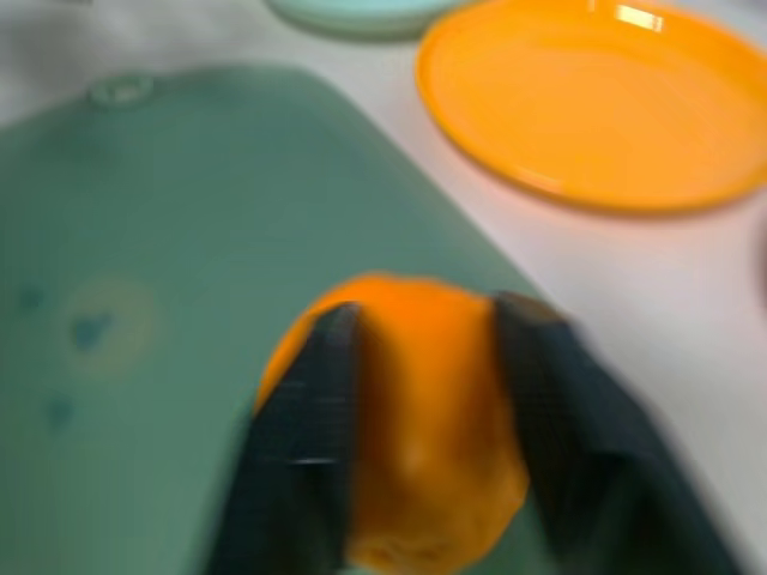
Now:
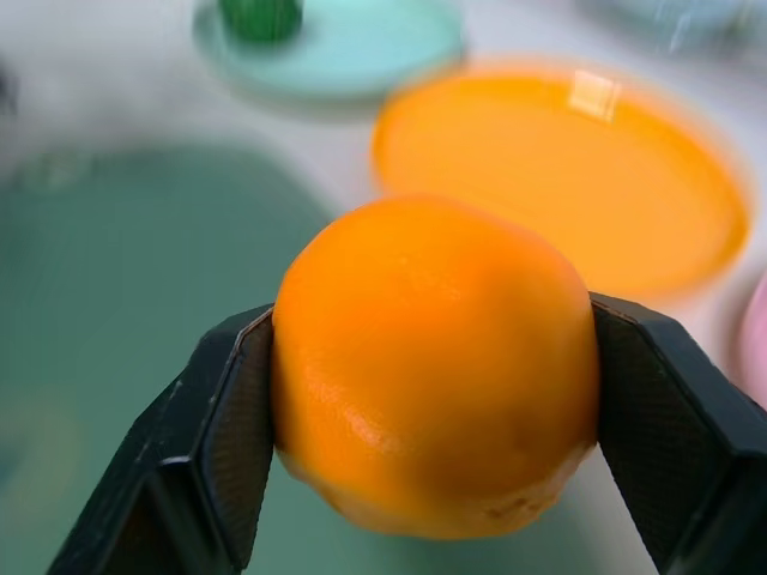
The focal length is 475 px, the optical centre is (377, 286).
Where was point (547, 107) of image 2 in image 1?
[592, 23]
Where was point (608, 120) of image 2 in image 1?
[656, 31]
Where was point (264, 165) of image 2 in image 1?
[312, 84]
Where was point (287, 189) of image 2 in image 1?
[334, 105]
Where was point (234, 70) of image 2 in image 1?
out of view
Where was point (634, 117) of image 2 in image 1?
[686, 28]
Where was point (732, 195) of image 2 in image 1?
out of view
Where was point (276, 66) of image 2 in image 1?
out of view
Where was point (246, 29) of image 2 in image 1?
out of view
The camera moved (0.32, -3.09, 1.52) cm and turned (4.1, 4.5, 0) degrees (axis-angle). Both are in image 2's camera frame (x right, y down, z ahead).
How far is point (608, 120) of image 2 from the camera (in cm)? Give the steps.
In image 1: (656, 31)
Lens distortion: small
Corrected for the turn = (656, 31) rotated by (-4.1, -4.5, 0) degrees = (600, 82)
Disparity in y = 82 - 120 = -38 px
Pixels from centre = 82 - 286 = -204 px
Depth = (focal length · move down - pixels from centre · move ahead) / disparity = (475 · (-3.09) - (-204) · 1.52) / (-38) = (-1467.75 - (-310.08)) / (-38) = -1157.67 / (-38) = 30.5 cm
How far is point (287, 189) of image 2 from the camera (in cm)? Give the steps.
In image 1: (334, 105)
Lens distortion: small
Corrected for the turn = (334, 105) rotated by (-4.1, -4.5, 0) degrees = (298, 141)
Disparity in y = 141 - 189 = -48 px
Pixels from centre = 141 - 286 = -145 px
Depth = (focal length · move down - pixels from centre · move ahead) / disparity = (475 · (-3.09) - (-145) · 1.52) / (-48) = (-1467.75 - (-220.4)) / (-48) = -1247.35 / (-48) = 26.0 cm
